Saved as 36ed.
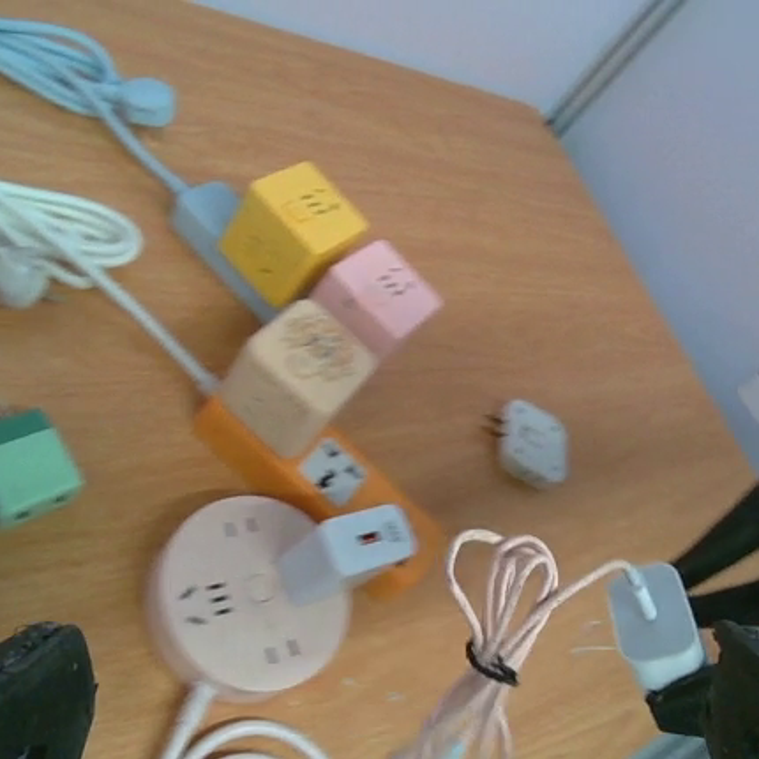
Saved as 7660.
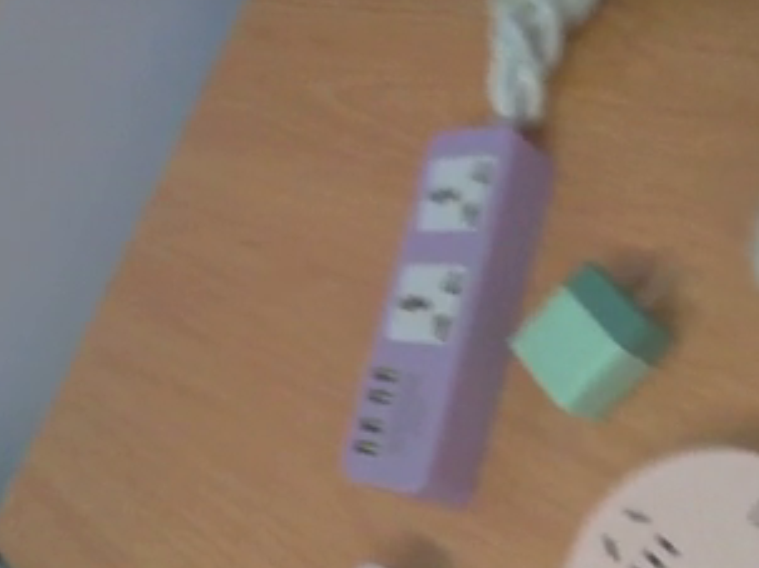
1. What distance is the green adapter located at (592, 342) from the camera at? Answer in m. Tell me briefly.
Close to 0.355 metres.
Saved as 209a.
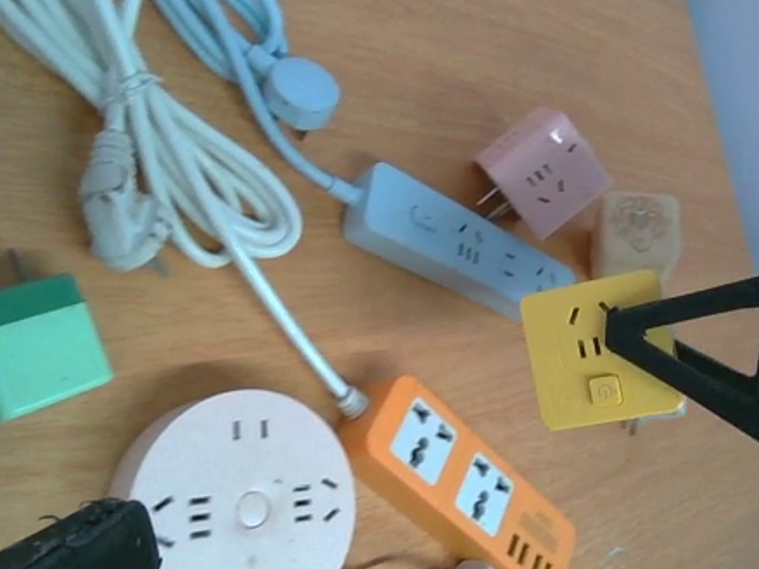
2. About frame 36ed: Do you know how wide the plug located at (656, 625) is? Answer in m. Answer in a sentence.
I'd estimate 0.028 metres.
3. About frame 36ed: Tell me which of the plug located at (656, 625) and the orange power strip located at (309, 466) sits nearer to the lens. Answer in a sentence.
The nearer one is the plug.
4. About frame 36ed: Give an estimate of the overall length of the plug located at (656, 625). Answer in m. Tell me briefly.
About 0.040 metres, I think.
